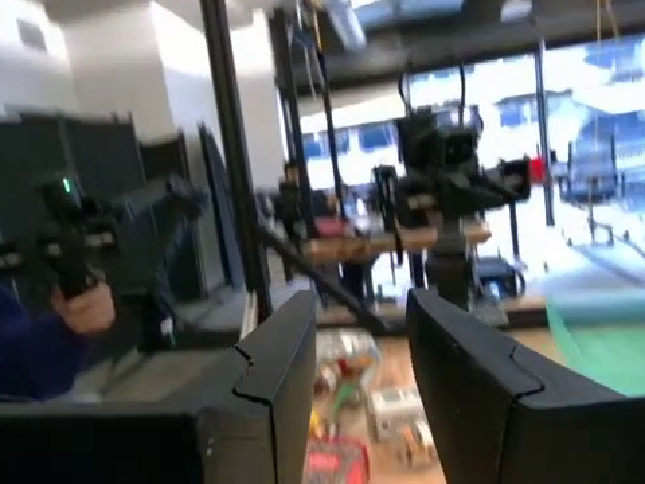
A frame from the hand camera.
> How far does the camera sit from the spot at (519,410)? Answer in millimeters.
The camera is 61 mm from the spot at (519,410).
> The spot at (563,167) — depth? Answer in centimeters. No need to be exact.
Roughly 399 cm from the viewpoint.
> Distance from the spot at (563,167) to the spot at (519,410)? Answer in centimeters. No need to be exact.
I get 457 cm.
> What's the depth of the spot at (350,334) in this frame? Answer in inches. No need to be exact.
28 in from the camera.
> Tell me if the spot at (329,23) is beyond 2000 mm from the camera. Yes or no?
Yes.
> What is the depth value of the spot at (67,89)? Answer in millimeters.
Around 3526 mm.
